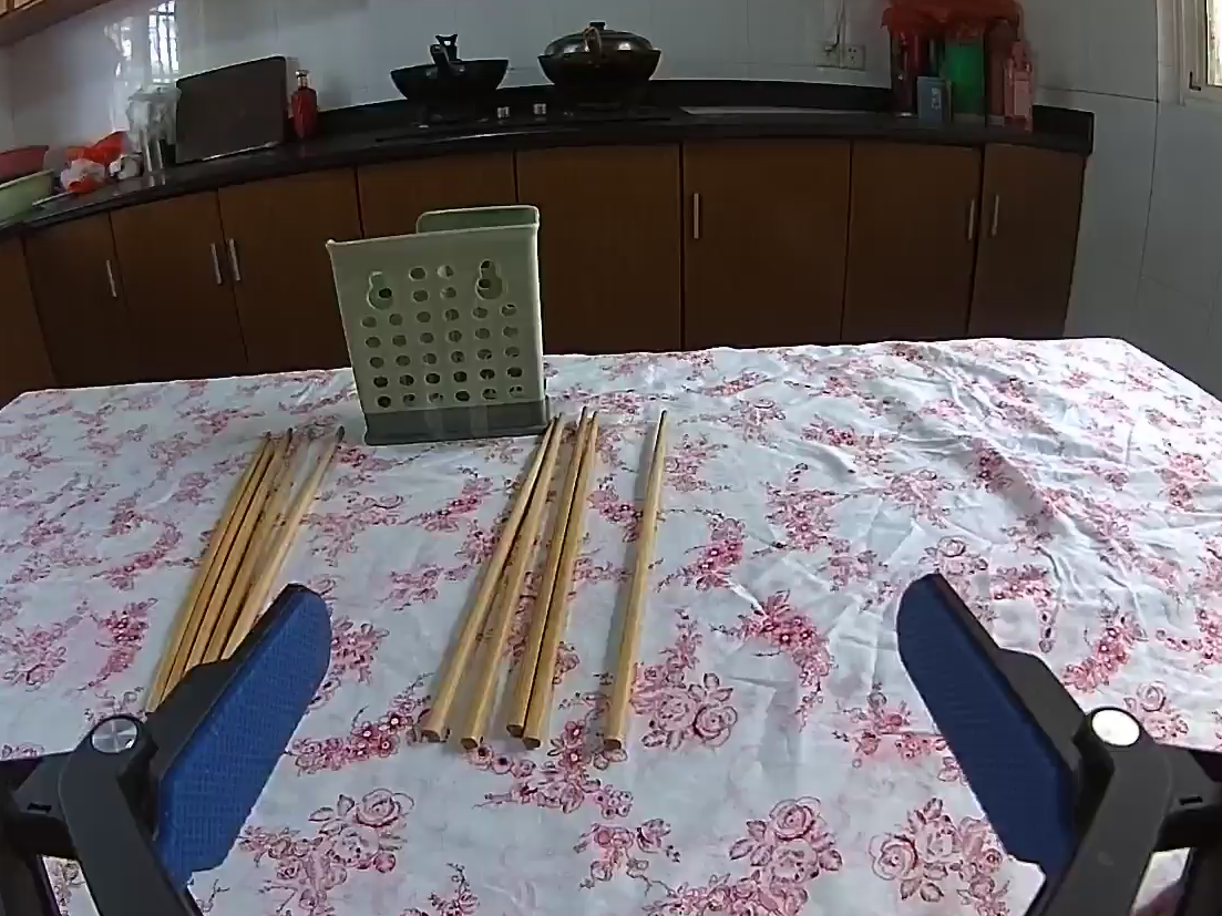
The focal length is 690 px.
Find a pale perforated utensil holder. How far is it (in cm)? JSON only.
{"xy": [441, 308], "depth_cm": 41.3}
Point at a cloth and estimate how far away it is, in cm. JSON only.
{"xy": [773, 888], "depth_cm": 17.3}
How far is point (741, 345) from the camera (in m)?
1.69
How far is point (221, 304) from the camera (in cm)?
154.3
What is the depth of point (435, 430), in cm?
44.9
